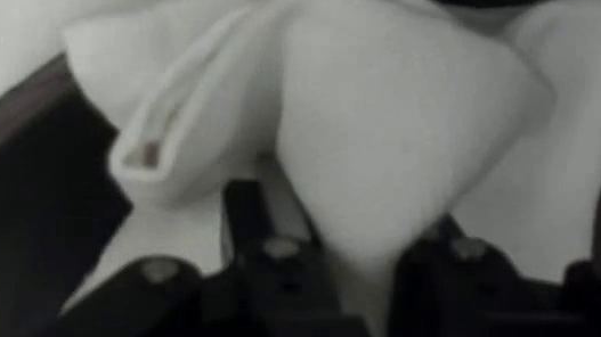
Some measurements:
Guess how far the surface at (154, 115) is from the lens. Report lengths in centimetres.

It's about 16.1 centimetres away.

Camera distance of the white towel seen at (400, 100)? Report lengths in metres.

Roughly 0.146 metres from the viewpoint.

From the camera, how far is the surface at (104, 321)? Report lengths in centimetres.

Close to 10.9 centimetres.

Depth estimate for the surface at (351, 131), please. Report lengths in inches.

Somewhere near 5.8 inches.

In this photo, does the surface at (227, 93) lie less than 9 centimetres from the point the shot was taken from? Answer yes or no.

No.

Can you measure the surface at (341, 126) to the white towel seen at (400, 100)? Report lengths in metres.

Estimated: 0.011 metres.

